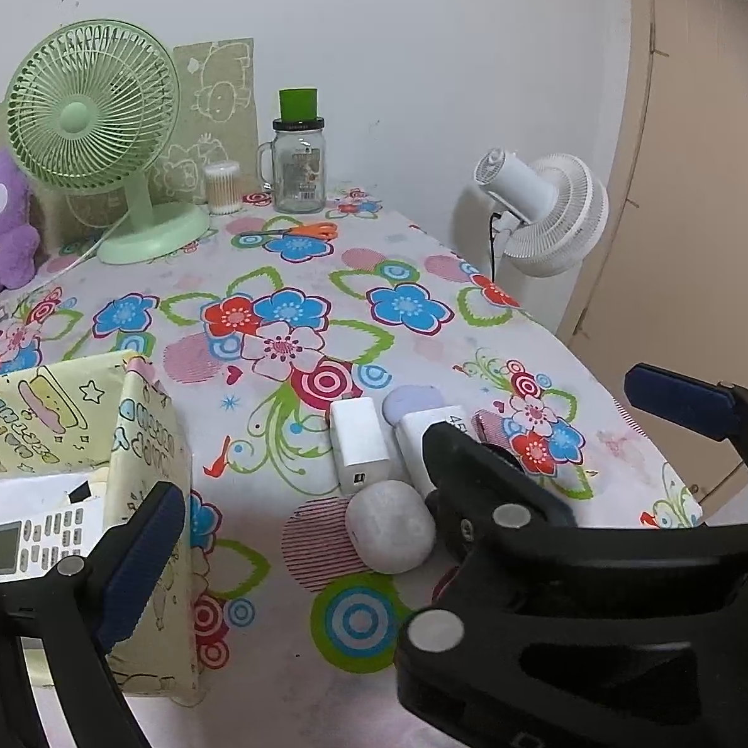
(1) How big is the white box at (361, 457) along its longest side in cm?
Solution: 5 cm
(2) Do you know how wide the white box at (361, 457) is in cm?
Solution: 3 cm
(3) Camera-to-white box at (361, 457) range in cm?
Solution: 20 cm
